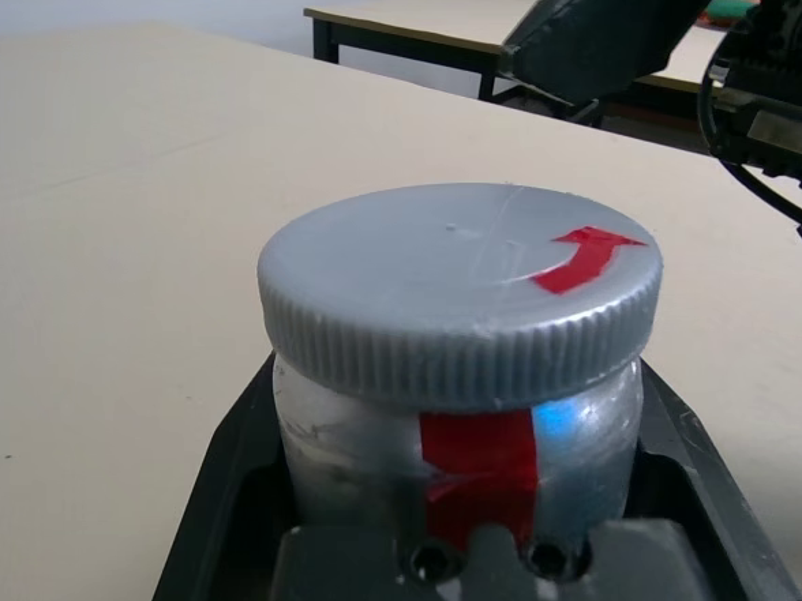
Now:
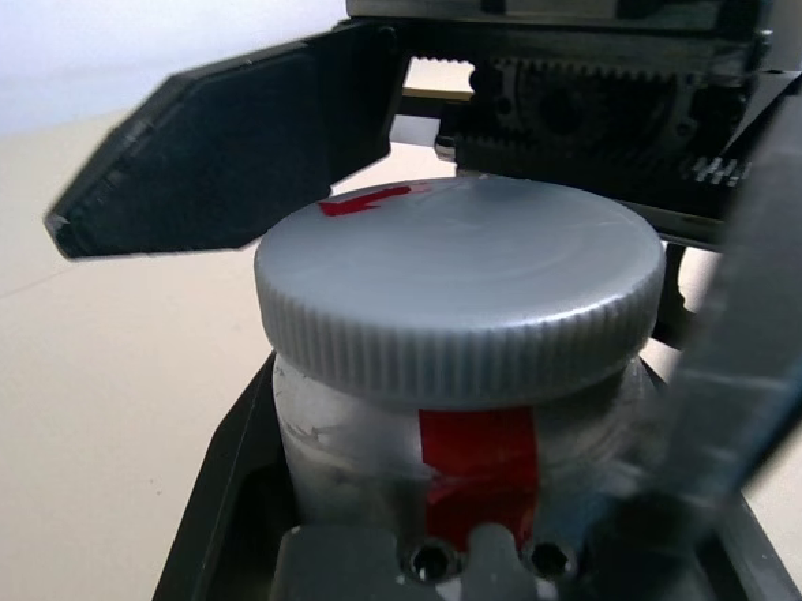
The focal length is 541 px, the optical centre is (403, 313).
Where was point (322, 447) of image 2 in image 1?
moved
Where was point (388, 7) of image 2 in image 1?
out of view
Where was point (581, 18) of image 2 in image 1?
out of view
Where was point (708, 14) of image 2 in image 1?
out of view
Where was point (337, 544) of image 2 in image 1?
on the gripper
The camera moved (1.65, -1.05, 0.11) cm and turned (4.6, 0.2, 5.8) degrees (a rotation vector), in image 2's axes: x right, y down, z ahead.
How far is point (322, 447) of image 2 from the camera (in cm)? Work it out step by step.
Match in image 1: it moved, so can't triangulate
Estimated depth ≈ 7.4 cm
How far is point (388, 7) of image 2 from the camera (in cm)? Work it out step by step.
Match in image 1: out of view, so can't triangulate
Estimated depth ≈ 11.3 cm
